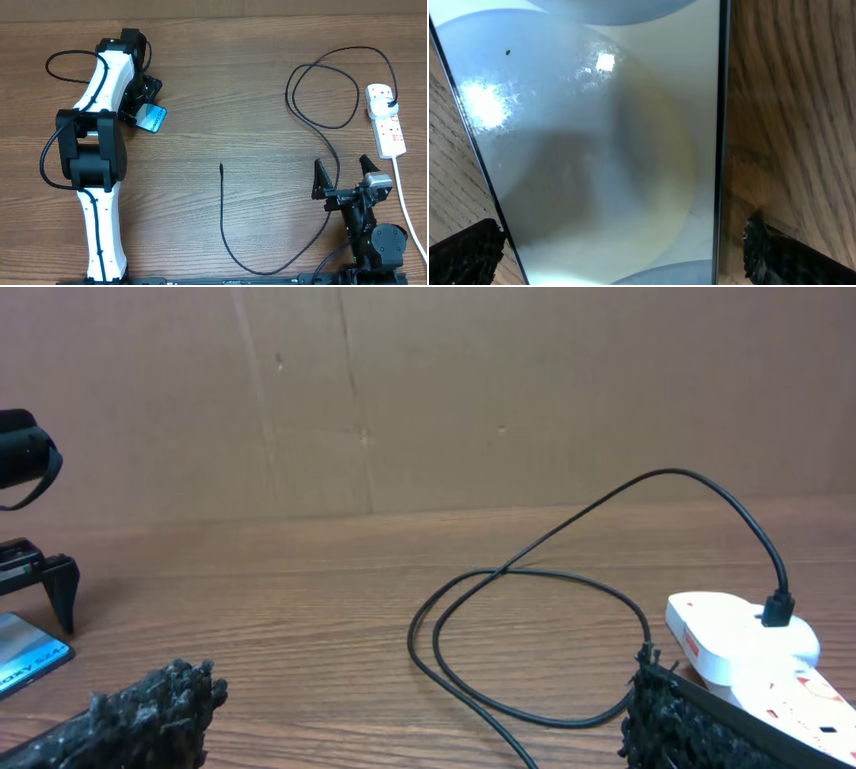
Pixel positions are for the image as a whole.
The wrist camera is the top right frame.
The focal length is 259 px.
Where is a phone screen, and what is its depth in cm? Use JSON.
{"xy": [602, 134], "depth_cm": 7.7}
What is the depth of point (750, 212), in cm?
9.3
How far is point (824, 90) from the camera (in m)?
0.075
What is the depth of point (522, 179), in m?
0.084
